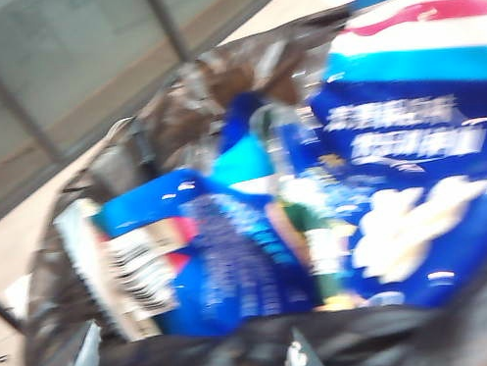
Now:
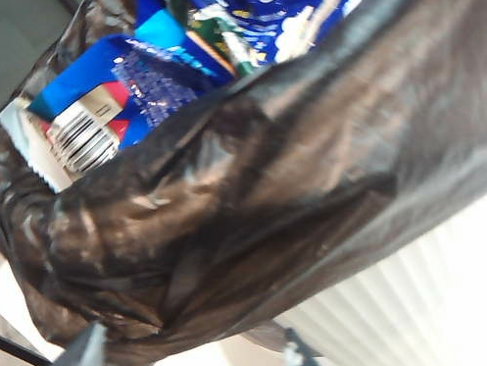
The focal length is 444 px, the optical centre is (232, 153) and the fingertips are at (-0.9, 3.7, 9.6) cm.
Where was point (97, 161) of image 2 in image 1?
[147, 287]
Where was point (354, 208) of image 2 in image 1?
out of view
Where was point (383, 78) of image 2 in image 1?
out of view
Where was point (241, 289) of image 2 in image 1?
out of view
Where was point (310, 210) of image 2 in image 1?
out of view
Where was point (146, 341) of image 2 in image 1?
out of view
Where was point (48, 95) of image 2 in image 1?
[111, 213]
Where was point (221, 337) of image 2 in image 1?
out of view
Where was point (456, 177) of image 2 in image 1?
out of view
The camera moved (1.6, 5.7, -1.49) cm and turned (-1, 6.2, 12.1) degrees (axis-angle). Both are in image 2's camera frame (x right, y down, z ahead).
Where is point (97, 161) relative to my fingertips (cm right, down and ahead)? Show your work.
Same point in image 1: (147, 287)
Lens distortion: small
Corrected for the turn = (147, 287) rotated by (1, -6.2, -12.1) degrees = (127, 302)
Disparity in y = 302 - 161 = 141 px
Pixels from centre = 302 - 153 = 149 px
Depth = (focal length · move down - pixels from centre · move ahead) / disparity = (444 · 5.7 - 149 · (-1.49)) / 141 = (2530.8 - (-222.01)) / 141 = 2752.81 / 141 = 19.5 cm
Right of the camera = (x - centre x) · depth / focal length = (97 - 232) · 19.5 / 444 = -5.9 cm
Down from the camera = (y - centre y) · depth / focal length = (161 - 153) · 19.5 / 444 = 0.4 cm
Offset = (right, down, depth) - fingertips = (-5.9, 0.4, 19.5) - (-0.9, 3.7, 9.6) = (-5.0, -3.3, 9.9) cm
Would the fingertips close on that exact spot? no
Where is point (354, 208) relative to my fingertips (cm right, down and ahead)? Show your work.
Same point in image 1: out of view, so can't triangulate
Estimated depth ≈ 10.9 cm
Right of the camera = (x - centre x) · depth / focal length = (354 - 232) · 10.9 / 444 = 3.0 cm
Down from the camera = (y - centre y) · depth / focal length = (208 - 153) · 10.9 / 444 = 1.4 cm
Offset = (right, down, depth) - fingertips = (3.0, 1.4, 10.9) - (-0.9, 3.7, 9.6) = (3.9, -2.3, 1.3) cm
Would the fingertips close on that exact spot? no
